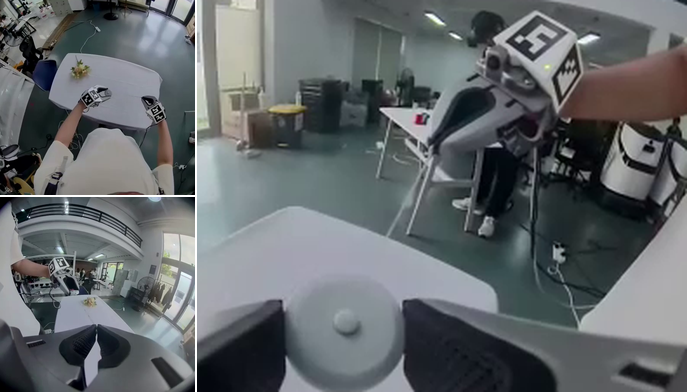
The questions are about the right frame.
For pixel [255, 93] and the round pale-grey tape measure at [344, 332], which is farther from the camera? pixel [255, 93]
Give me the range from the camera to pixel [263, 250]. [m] 0.53 meters
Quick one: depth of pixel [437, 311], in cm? 8 centimeters
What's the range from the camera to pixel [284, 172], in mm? 2544 millimeters
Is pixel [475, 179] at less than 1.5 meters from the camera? no
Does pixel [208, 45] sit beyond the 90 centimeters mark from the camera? yes
